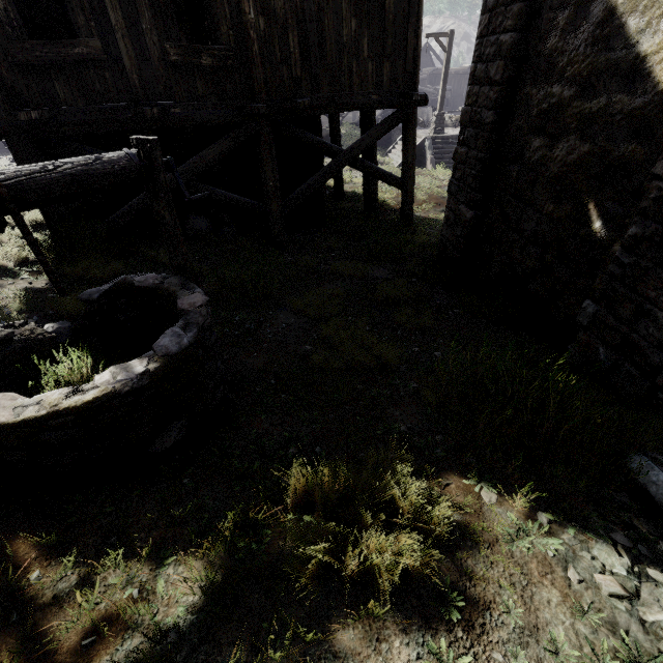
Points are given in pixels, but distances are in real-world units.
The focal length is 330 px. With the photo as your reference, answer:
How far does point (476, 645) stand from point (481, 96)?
7.52 meters

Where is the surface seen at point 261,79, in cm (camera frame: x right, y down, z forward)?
(-153, -552, 725)

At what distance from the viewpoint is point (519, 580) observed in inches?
78.2

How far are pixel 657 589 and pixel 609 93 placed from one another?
4.78m

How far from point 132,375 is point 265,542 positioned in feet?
4.61

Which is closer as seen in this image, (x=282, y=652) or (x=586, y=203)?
(x=282, y=652)

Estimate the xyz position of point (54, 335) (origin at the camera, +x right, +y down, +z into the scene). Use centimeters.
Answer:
(-277, 4, 332)

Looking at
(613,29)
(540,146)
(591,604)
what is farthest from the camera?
(540,146)

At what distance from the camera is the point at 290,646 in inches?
64.8

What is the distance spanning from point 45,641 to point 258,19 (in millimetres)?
9435

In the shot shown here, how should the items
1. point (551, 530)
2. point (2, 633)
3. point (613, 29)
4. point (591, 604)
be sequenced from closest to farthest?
point (2, 633), point (591, 604), point (551, 530), point (613, 29)

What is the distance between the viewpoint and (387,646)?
65.8 inches

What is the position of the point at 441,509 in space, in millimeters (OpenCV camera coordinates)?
(733, 1181, 2203)

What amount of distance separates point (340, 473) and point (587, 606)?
1557 millimetres

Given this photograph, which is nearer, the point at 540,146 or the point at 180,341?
the point at 180,341

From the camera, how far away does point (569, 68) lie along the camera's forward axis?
4.32m

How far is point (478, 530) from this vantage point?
2.27 meters

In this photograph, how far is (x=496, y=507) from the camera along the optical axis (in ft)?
8.00

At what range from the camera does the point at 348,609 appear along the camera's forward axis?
1808 mm

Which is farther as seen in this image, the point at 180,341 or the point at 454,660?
the point at 180,341

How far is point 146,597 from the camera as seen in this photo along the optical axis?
1.79 meters

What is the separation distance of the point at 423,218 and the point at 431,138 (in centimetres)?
918

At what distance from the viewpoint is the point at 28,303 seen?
4.73m
